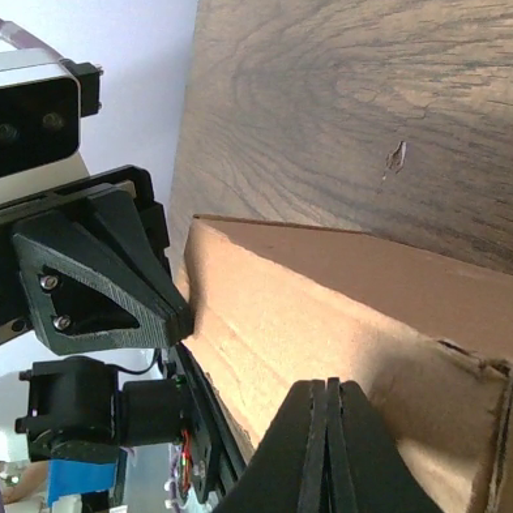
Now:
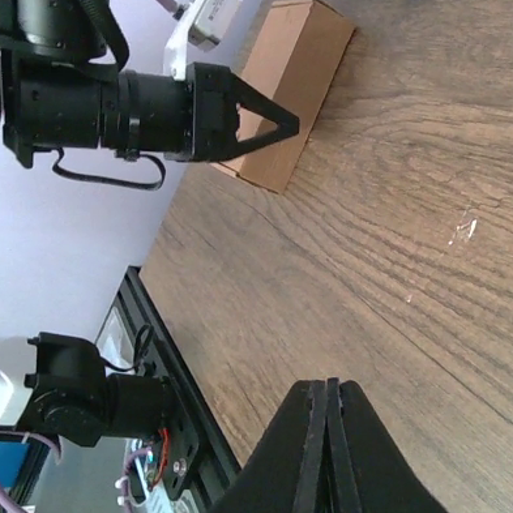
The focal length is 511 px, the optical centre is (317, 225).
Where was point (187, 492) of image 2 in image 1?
[213, 494]
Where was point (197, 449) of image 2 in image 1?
[211, 450]
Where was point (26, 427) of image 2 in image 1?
[39, 454]
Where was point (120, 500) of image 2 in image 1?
[168, 503]
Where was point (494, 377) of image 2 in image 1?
hidden
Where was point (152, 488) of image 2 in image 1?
[186, 492]
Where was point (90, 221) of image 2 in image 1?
hidden
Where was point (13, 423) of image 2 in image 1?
[24, 453]
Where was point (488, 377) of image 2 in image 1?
hidden
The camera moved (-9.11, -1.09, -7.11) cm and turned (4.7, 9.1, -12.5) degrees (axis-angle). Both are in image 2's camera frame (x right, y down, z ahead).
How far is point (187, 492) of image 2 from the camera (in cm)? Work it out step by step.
Same point in image 1: (213, 494)
Lens distortion: small
Without the rotation = (213, 494) rotated by (-4.7, -9.1, 12.5) degrees = (50, 526)
Shift in x = 50 - 187 = -137 px
Pixels from centre = 50 - 317 = -267 px
Depth = (focal length × move right - pixels from centre × move ahead) / shift = (511 × (-9.11) - (-267) × (-7.11)) / (-137) = (-4655.21 - 1898.37) / (-137) = -6553.58 / (-137) = 47.8 cm
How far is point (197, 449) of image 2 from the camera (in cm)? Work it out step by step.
Same point in image 1: (211, 450)
Lens distortion: small
Without the rotation = (211, 450) rotated by (-4.7, -9.1, 12.5) degrees = (60, 475)
Shift in x = 60 - 197 = -137 px
Pixels from centre = 60 - 317 = -257 px
Depth = (focal length × move right - pixels from centre × move ahead) / shift = (511 × (-9.11) - (-257) × (-7.11)) / (-137) = (-4655.21 - 1827.27) / (-137) = -6482.48 / (-137) = 47.3 cm
